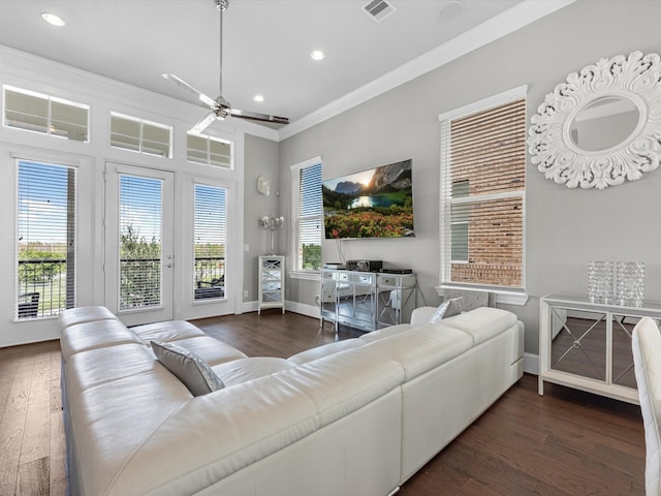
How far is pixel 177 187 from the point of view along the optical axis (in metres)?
4.75

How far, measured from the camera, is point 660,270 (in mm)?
2229

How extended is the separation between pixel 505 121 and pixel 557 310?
177 cm

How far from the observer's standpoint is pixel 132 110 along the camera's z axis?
438cm

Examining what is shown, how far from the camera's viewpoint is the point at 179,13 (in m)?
2.93

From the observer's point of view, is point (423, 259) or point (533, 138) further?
point (423, 259)

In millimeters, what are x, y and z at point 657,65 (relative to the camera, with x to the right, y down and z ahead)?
(2249, -1254, 2227)

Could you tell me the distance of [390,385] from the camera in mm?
1275

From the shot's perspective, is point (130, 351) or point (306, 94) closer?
point (130, 351)

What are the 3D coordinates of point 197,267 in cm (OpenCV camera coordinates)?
(-205, 30, 500)

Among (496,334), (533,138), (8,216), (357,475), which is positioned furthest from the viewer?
(8,216)

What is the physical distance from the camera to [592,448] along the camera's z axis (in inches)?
70.6

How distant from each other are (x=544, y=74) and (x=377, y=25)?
155 cm

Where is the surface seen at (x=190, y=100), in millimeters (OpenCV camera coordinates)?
(-2059, -2166, 4762)

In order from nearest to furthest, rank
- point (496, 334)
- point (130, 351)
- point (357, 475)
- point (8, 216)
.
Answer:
point (357, 475) < point (130, 351) < point (496, 334) < point (8, 216)

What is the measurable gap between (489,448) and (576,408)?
0.94 m

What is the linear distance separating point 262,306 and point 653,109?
4.96 metres

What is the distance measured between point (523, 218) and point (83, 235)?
4957 millimetres

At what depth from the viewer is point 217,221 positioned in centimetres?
521

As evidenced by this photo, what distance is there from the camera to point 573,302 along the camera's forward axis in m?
2.28

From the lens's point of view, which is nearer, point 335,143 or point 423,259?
point 423,259

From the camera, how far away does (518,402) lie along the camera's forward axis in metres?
2.32

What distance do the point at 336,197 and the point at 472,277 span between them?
6.57 ft
